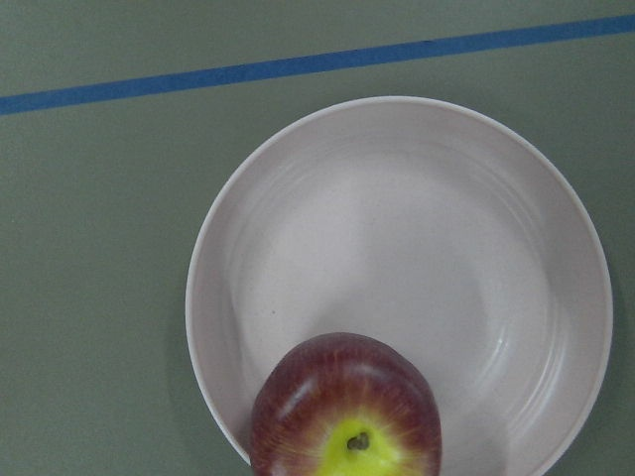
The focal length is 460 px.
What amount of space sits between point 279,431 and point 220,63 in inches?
7.53

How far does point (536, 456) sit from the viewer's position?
0.711 feet

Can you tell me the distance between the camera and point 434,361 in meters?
0.233

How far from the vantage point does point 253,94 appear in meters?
0.252

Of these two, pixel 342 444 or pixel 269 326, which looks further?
pixel 269 326

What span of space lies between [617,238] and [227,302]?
0.210m

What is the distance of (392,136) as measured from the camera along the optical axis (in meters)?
0.236

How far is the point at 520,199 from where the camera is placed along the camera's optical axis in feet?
0.774

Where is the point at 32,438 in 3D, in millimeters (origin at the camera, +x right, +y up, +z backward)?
(-145, -101, -233)

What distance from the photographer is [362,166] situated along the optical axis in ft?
0.793

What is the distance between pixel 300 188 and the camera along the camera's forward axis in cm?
23.8

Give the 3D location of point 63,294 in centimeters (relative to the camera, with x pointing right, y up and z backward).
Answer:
(-13.2, -2.8, -24.0)

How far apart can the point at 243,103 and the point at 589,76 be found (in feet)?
0.634

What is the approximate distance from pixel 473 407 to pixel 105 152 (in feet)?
0.763

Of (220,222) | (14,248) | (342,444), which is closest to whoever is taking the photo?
(342,444)

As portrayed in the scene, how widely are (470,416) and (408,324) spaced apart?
54mm

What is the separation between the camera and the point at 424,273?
238mm

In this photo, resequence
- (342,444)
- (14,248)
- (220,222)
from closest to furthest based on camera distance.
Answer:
(342,444)
(220,222)
(14,248)

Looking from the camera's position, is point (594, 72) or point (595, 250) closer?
point (595, 250)

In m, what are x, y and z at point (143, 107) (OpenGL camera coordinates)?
(-0.095, 0.072, -0.250)

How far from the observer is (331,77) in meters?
0.254

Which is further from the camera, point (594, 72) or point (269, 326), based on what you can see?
point (594, 72)

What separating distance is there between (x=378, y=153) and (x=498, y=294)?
0.313ft
